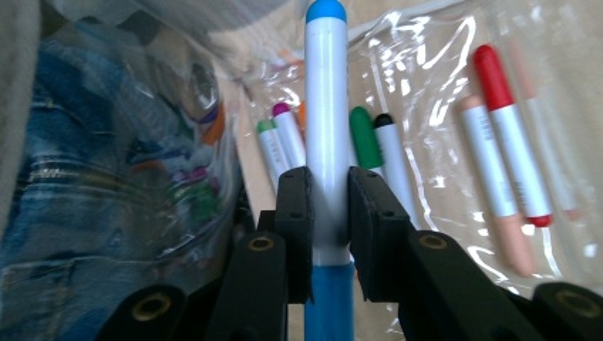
> Measuring horizontal pixel position from the image's left edge, is the red marker at pixel column 519, row 159 farther from that edge than the blue marker at pixel column 329, row 313?
Yes.
> If you traced a finger across the picture starting from its right side, would it hit the red marker at pixel column 519, row 159 after the blue marker at pixel column 329, row 313?
No.
